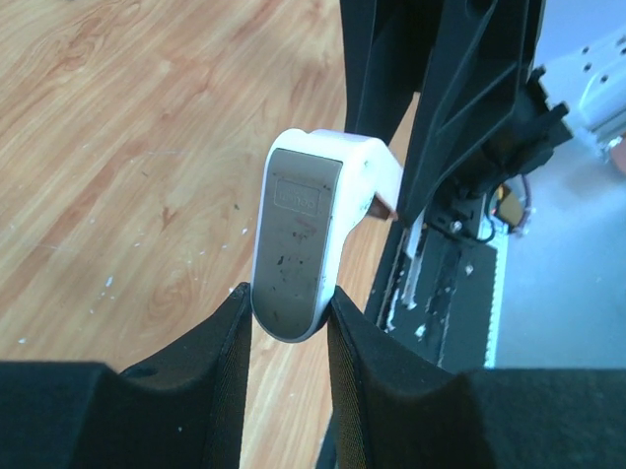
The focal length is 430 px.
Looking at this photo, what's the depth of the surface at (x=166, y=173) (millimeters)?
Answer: 387
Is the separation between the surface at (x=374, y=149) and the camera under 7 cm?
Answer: no
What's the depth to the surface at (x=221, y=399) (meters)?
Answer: 0.078
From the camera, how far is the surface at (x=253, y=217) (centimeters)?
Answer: 40.7
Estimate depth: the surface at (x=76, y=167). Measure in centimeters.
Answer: 35.4
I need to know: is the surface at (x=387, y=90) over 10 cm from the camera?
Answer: yes
